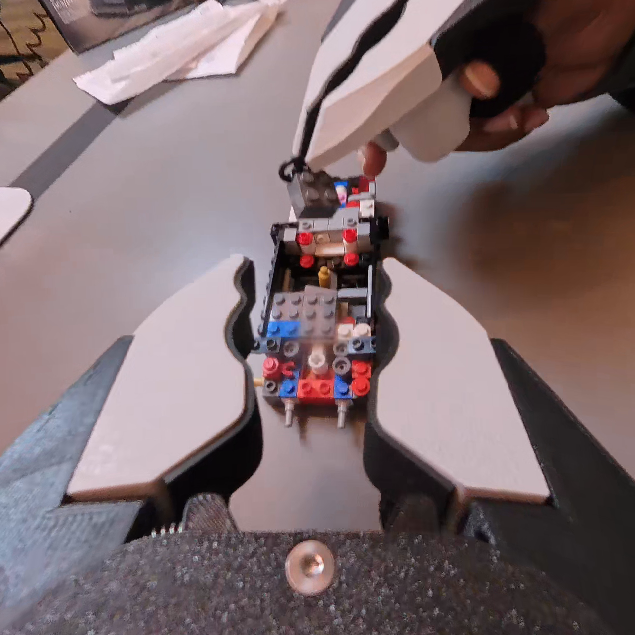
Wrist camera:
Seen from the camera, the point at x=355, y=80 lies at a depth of 13.7 centimeters.
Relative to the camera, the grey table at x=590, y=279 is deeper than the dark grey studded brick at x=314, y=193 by 4.2 centimeters.
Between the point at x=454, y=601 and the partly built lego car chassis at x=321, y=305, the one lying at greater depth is the partly built lego car chassis at x=321, y=305.
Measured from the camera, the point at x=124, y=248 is 27.1 centimeters away.
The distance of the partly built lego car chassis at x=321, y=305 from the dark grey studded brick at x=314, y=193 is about 5.5 centimeters.
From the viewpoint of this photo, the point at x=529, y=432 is 7.2 centimeters away.
